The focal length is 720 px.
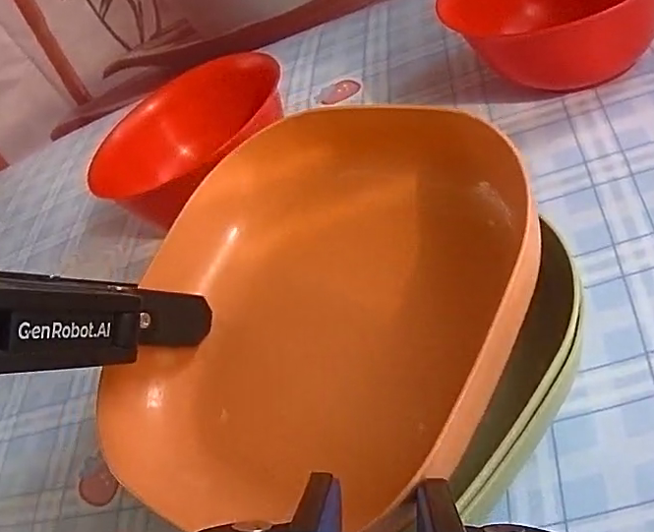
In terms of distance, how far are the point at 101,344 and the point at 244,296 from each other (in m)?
0.056

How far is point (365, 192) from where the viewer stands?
236mm

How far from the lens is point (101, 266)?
1.364 ft

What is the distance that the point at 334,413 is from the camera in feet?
0.618

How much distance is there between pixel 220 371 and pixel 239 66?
24.0 centimetres

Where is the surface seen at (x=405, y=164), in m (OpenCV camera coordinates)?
(0.025, -0.033, 0.239)

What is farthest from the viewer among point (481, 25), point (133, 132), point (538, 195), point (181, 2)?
point (181, 2)

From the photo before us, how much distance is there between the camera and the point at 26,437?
0.342 meters

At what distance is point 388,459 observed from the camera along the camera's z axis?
0.170m

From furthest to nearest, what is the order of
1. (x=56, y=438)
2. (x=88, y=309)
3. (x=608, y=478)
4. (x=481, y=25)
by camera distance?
(x=481, y=25) → (x=56, y=438) → (x=608, y=478) → (x=88, y=309)

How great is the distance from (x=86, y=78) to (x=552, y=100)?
1.666ft

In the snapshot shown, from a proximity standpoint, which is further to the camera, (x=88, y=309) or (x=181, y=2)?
(x=181, y=2)

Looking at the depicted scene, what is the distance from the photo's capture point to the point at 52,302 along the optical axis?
0.167 m

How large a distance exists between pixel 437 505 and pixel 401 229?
126 mm

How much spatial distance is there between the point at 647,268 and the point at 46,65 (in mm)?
621

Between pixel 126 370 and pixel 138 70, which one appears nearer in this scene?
pixel 126 370

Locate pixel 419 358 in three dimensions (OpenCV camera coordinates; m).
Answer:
(0.024, 0.024, 0.192)

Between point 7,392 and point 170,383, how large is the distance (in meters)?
0.212

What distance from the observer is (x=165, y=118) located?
1.388 feet

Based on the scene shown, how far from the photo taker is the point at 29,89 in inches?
27.48

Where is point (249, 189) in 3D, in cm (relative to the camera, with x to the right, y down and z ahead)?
(-2.6, -2.6, 24.3)

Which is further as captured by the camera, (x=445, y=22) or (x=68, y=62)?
(x=68, y=62)

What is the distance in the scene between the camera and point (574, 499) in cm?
20.0
